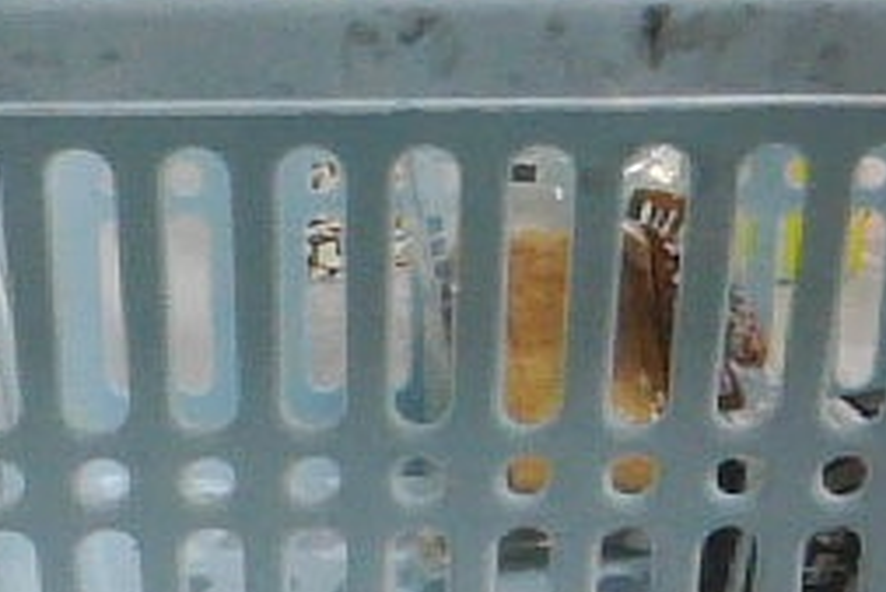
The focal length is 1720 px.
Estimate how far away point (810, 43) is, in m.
0.255
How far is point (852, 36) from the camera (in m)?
0.255
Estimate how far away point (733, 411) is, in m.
0.305
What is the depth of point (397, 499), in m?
0.312
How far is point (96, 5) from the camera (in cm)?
25.2
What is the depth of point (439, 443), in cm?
30.7
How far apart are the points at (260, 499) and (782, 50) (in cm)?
12.1
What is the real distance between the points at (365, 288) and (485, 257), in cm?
2.1
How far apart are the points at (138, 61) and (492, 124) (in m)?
0.060
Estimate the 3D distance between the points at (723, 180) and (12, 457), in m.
0.132
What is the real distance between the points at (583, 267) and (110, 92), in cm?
8.5
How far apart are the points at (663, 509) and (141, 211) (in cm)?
10.8
